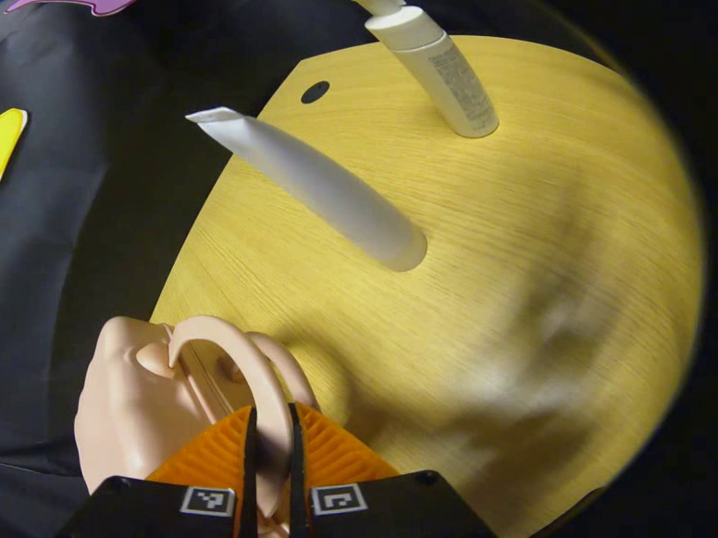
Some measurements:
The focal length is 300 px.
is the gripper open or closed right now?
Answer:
closed around a handle
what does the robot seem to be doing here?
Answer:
picking up or placing a pink case
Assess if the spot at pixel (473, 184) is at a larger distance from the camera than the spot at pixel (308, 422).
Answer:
yes
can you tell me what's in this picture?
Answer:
a gripper with orange fingers is at the handle of a pale pink plastic case, by a light wooden table with a white tube and a white bottle standing on it.
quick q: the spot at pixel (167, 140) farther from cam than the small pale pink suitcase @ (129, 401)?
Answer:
yes
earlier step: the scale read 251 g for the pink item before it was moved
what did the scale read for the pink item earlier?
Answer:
the scale read 251 g.
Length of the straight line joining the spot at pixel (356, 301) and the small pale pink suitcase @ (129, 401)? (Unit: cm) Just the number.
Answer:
15.3
